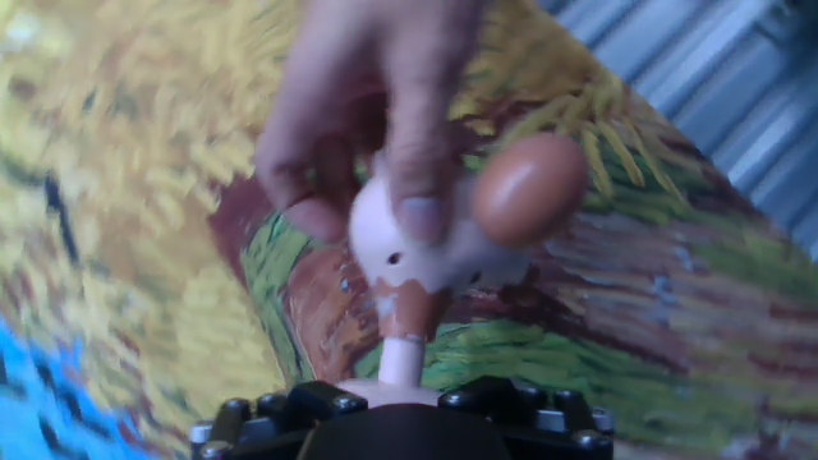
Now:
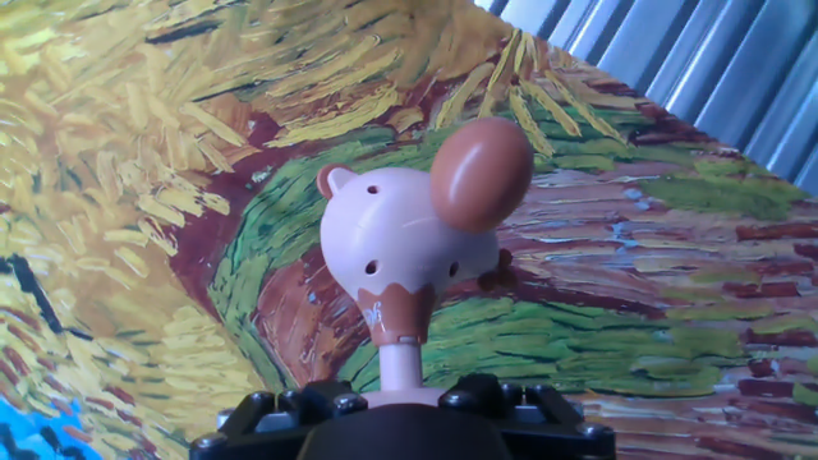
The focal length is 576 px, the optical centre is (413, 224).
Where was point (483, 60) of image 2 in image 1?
[566, 91]
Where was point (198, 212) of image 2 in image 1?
[249, 174]
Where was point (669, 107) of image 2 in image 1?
[732, 178]
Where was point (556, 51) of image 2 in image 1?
[638, 99]
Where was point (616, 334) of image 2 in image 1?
[638, 383]
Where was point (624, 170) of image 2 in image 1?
[677, 228]
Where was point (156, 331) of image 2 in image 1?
[178, 284]
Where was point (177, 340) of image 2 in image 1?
[197, 298]
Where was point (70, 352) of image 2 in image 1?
[84, 287]
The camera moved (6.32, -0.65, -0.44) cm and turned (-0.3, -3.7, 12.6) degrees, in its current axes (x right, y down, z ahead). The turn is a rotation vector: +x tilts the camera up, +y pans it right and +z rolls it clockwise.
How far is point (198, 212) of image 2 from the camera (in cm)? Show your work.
In image 1: (249, 174)
Lens distortion: small
Corrected for the turn = (249, 174) rotated by (0.3, 3.7, -12.6) degrees = (281, 204)
Shift in x = 281 - 198 = 83 px
Pixels from centre = 281 - 413 = -132 px
Depth = (focal length * move right - pixels from centre * move ahead) / shift = (576 * 6.32 - (-132) * (-0.44)) / 83 = (3640.32 - 58.08) / 83 = 3582.24 / 83 = 43.2 cm
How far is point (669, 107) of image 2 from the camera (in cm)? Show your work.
In image 1: (732, 178)
Lens distortion: small
Corrected for the turn = (732, 178) rotated by (0.3, 3.7, -12.6) degrees = (763, 98)
Shift in x = 763 - 669 = 94 px
Pixels from centre = 763 - 413 = 350 px
Depth = (focal length * move right - pixels from centre * move ahead) / shift = (576 * 6.32 - 350 * (-0.44)) / 94 = (3640.32 - (-154)) / 94 = 3794.32 / 94 = 40.4 cm
